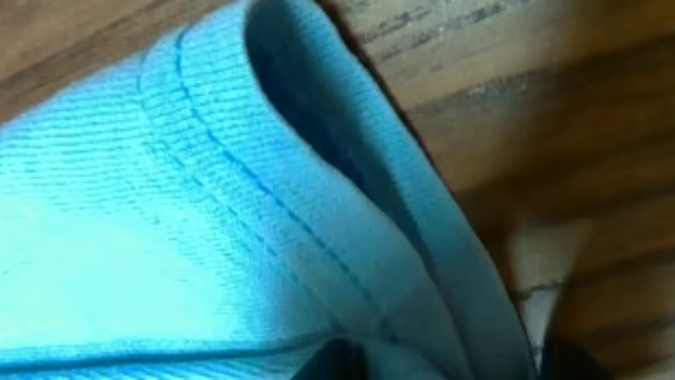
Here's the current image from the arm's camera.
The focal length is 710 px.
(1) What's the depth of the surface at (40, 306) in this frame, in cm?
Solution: About 11.1 cm.
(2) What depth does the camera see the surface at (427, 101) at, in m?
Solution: That's 0.085 m.
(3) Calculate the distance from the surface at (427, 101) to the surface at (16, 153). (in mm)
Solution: Around 53 mm.
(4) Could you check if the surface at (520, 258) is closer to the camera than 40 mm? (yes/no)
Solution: no
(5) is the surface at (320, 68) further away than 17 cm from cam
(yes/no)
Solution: no
